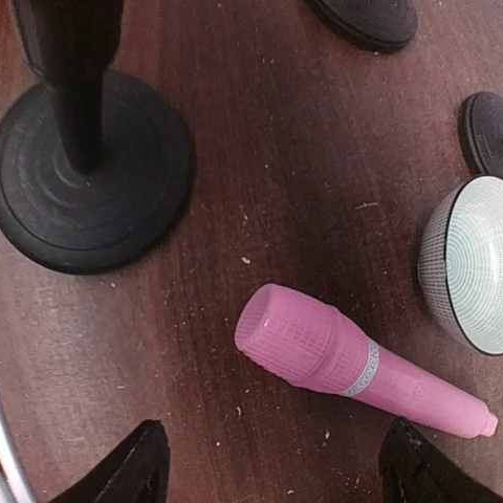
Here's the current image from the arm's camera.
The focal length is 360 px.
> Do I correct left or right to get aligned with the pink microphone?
Right.
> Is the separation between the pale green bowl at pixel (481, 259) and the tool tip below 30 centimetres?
Yes.
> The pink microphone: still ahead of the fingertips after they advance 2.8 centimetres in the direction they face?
Yes.
